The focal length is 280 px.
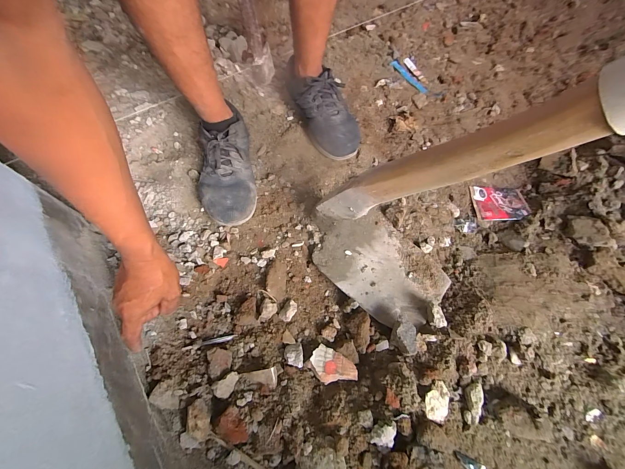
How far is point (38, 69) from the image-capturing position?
0.206 m

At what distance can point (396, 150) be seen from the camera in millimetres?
643

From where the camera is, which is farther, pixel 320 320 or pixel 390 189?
pixel 320 320

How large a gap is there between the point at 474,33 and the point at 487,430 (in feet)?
3.208

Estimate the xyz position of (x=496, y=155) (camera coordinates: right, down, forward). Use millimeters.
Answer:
(139, -60, 209)

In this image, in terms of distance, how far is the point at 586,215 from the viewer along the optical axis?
1.690 feet

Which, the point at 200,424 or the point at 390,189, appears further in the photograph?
the point at 200,424

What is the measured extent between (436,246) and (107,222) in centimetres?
53.8

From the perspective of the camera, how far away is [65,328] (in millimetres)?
302

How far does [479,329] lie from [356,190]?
305mm

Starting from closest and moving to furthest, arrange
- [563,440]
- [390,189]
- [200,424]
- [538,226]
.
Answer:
[390,189] < [200,424] < [563,440] < [538,226]

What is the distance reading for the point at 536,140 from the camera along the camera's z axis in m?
0.182

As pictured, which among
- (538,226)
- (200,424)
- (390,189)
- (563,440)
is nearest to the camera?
(390,189)

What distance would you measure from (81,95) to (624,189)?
0.860m

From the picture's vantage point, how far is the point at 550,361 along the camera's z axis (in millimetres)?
432

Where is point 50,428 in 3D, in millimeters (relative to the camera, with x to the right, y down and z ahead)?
(-211, 156, 222)

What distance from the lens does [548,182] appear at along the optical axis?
22.92 inches

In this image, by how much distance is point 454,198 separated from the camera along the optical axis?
592mm

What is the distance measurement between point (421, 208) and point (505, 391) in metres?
0.335

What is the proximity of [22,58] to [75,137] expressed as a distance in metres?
0.060

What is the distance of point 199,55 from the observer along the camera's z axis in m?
0.426

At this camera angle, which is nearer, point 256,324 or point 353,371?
point 353,371

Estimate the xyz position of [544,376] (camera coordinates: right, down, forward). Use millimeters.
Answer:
(358, 219, 427)
